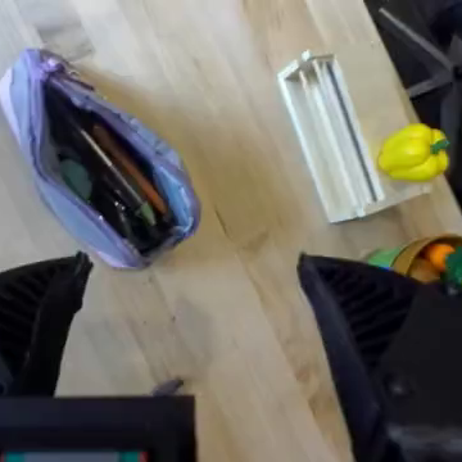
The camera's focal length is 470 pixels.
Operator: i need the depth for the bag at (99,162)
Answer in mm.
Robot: 424mm
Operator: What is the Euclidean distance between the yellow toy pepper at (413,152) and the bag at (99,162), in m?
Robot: 0.308m
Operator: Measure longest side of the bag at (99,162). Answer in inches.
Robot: 8.2in
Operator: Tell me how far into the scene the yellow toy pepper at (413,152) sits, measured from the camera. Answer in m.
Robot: 0.468m
